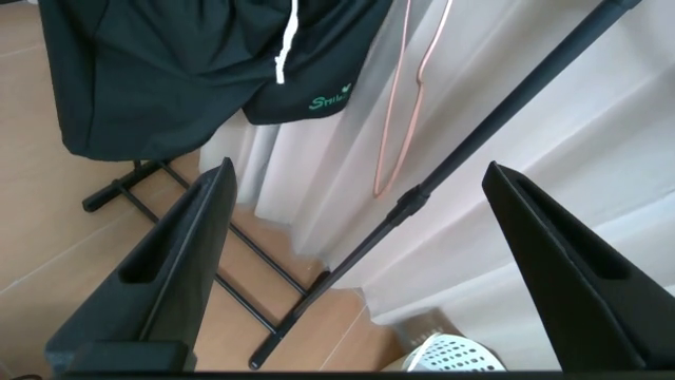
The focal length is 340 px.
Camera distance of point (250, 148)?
1047 millimetres.
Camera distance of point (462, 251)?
808 millimetres.
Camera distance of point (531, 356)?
871 millimetres.
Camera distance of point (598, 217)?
540 millimetres.
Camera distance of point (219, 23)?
484 millimetres.
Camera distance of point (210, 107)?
635 millimetres.
